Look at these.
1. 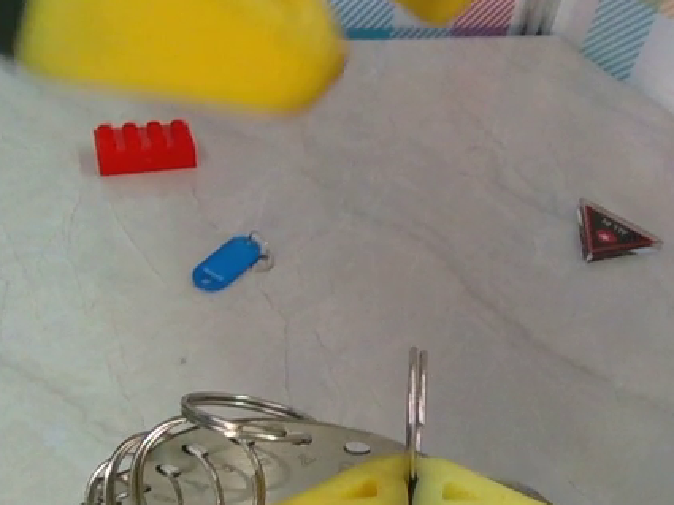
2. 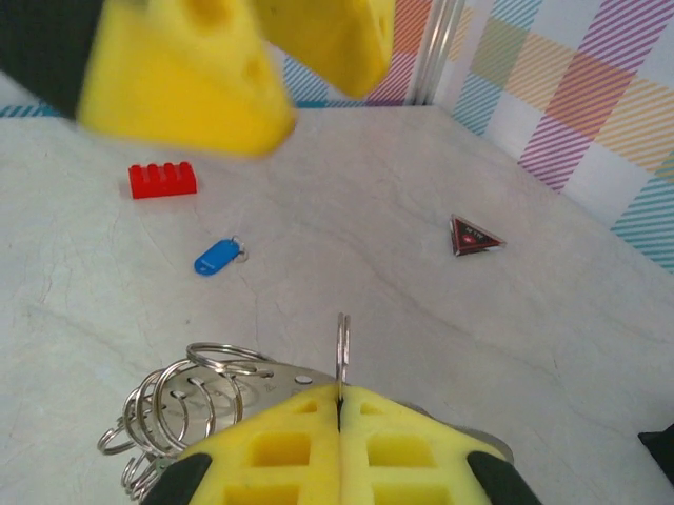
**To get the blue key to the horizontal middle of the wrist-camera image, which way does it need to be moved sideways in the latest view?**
right

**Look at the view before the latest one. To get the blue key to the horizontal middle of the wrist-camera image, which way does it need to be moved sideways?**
right

